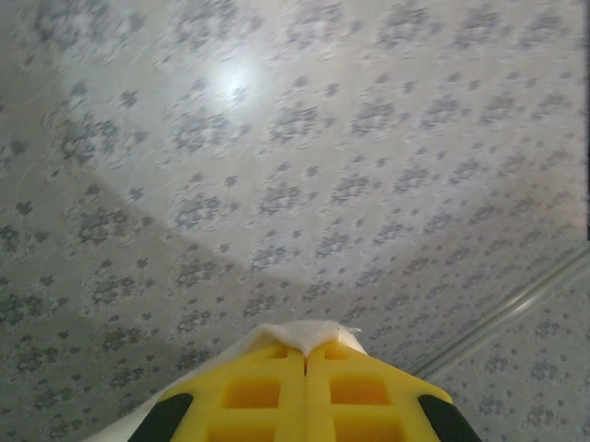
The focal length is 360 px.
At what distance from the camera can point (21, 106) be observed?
0.253 meters

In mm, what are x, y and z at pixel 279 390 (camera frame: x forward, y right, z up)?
(69, -4, -33)

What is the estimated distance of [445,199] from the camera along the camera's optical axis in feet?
1.649

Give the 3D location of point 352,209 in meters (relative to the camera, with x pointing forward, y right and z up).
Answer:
(0.445, 0.065, 0.015)

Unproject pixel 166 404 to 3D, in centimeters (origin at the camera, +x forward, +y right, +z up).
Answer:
(6.0, -2.2, -3.1)

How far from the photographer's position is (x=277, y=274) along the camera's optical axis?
18.49 inches

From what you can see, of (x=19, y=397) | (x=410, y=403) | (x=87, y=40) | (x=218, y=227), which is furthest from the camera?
(x=19, y=397)

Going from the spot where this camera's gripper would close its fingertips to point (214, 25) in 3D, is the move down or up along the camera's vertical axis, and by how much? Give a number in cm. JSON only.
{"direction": "up", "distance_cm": 18.1}

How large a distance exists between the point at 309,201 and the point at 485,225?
340 millimetres

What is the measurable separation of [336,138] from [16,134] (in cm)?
26.9

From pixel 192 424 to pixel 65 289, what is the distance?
37.9 centimetres

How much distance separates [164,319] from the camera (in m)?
0.441

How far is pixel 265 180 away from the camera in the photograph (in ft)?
1.213

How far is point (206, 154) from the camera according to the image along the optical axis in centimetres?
32.8

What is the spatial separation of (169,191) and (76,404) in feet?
1.173

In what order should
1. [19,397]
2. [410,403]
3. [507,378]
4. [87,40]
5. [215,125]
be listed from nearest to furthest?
1. [410,403]
2. [87,40]
3. [215,125]
4. [19,397]
5. [507,378]

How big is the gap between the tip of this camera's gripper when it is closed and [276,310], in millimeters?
434

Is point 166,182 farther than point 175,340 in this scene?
No

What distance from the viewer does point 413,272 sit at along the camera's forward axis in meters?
0.589

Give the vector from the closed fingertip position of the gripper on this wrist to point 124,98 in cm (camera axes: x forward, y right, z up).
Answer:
(18.1, -13.5, 12.9)

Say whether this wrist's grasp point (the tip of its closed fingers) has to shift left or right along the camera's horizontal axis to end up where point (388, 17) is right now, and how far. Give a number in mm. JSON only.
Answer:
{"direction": "right", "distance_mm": 76}

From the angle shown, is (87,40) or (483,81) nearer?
(87,40)

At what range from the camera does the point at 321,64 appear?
0.316m

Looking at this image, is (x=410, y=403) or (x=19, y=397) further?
(x=19, y=397)

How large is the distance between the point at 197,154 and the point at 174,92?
58 millimetres

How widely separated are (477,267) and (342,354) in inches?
26.28

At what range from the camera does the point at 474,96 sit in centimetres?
40.4
